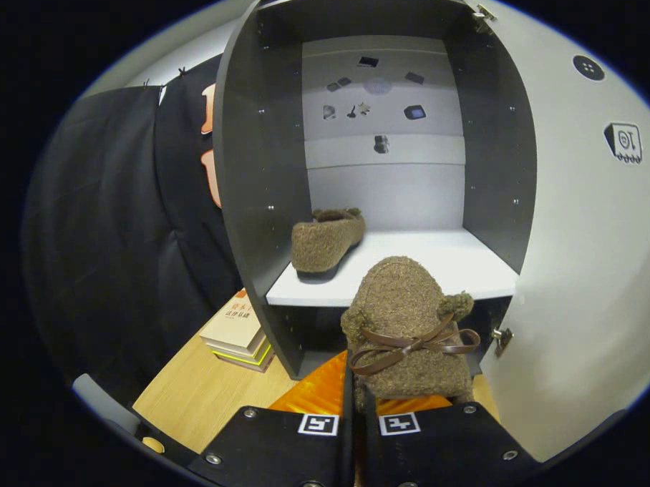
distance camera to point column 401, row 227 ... 51.0cm
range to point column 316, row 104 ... 44.0cm
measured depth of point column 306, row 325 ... 41.7cm
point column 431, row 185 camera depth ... 45.9cm
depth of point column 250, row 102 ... 24.6cm
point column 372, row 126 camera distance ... 43.9cm
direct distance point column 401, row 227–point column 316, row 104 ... 37.8cm
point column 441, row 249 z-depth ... 37.0cm
